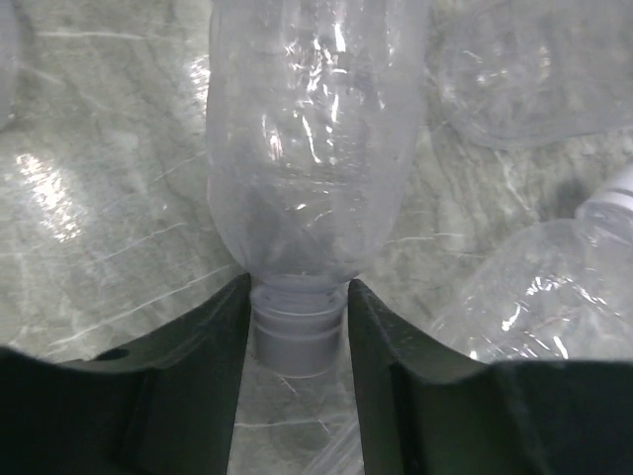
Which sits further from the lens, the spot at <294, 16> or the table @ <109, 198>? The table @ <109, 198> lies farther out.
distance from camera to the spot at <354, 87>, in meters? Roughly 0.104 meters.
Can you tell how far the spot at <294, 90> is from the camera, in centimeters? That's 10.3 centimeters.
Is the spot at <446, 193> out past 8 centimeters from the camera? yes
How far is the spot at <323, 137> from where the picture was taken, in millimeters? Approximately 105 millimeters.
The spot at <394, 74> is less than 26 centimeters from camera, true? yes
